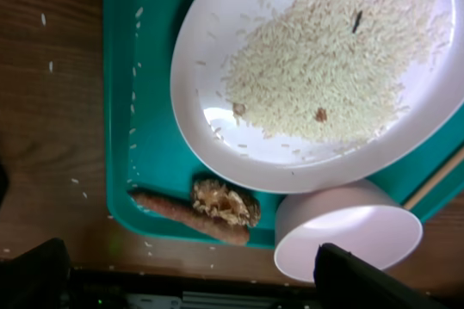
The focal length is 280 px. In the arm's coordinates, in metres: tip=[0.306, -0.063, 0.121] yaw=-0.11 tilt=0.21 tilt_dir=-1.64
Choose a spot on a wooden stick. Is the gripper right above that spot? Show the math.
Wooden stick: at (429, 182)
Going straight down, the gripper lands at: (191, 95)
Error right in the picture ≈ 0.216 m
Error up in the picture ≈ -0.087 m
Picture right, in the arm's axes = (cos(yaw), sin(yaw)) = (cos(-0.11), sin(-0.11)) = (0.994, -0.110)
Picture up, in the arm's axes = (-sin(yaw), cos(yaw)) = (0.110, 0.994)
Move = error right × picture right + error up × picture up = 0.216 × (0.994, -0.110) + (-0.087) × (0.110, 0.994) = (0.205, -0.110) m
Goal = tip + move = (0.306, -0.063) + (0.205, -0.110) = (0.511, -0.173) m
Distance to move = √(0.205² + (-0.110)²) = 0.233 m
Lined up (within 0.02 m)? 0.233 ≥ 0.02, so no
